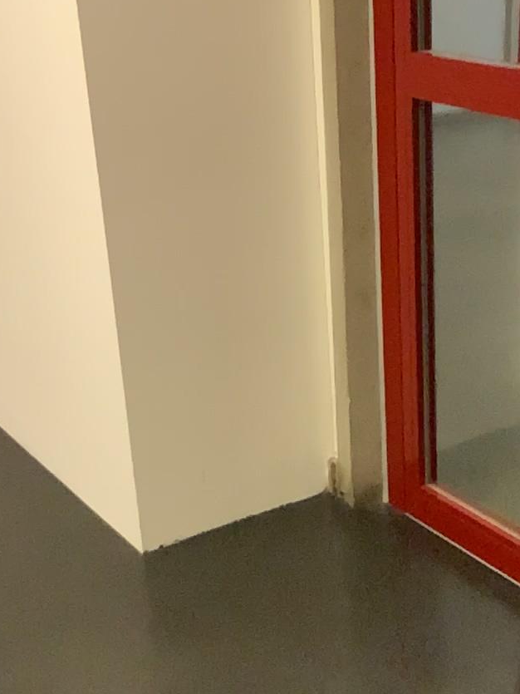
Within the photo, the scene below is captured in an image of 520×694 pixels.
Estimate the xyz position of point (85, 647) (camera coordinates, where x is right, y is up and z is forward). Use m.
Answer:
(-0.36, -0.62, 2.73)

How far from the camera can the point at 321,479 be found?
3259 mm

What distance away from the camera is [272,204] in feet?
9.87

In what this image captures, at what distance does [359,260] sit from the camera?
3001 millimetres

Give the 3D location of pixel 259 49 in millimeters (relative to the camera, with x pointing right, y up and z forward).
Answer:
(0, 643, 2896)

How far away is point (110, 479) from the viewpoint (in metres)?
3.12

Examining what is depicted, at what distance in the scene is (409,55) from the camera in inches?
108

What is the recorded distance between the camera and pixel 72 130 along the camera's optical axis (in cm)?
279

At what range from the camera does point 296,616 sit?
2.79m

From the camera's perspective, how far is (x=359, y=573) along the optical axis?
2940 millimetres

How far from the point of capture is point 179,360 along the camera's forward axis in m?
3.01
